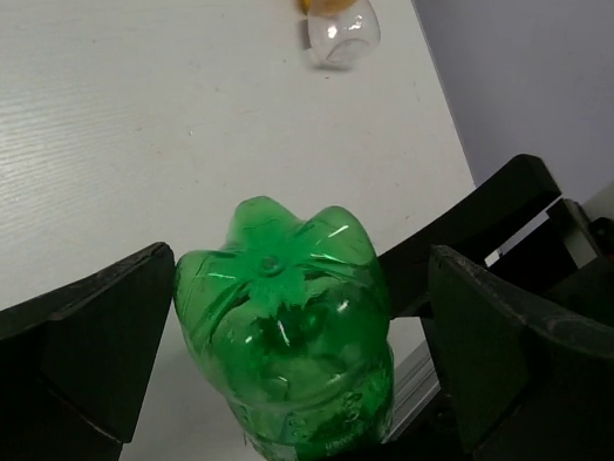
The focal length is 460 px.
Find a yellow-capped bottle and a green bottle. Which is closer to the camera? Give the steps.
Yellow-capped bottle: pixel (341, 17), depth ≈ 43.0 cm
Green bottle: pixel (284, 310), depth ≈ 12.0 cm
Compare the depths: 12.0 < 43.0
Answer: green bottle
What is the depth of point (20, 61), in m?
0.292
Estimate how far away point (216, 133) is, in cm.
37.6
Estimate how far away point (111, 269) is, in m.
0.116
